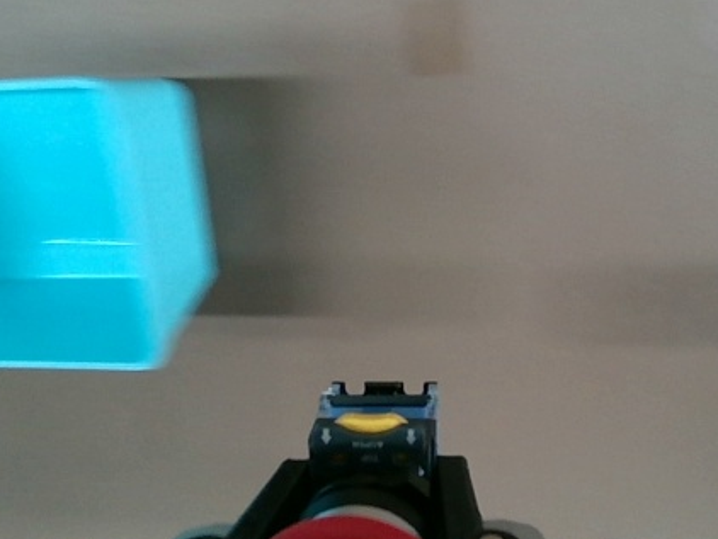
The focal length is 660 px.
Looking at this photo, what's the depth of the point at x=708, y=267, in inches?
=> 10.7
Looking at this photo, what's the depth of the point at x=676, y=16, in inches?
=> 9.4
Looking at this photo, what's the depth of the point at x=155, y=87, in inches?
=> 10.5
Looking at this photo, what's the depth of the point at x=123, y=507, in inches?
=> 15.0
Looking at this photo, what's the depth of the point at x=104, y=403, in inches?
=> 14.0
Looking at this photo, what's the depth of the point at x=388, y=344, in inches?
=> 12.3
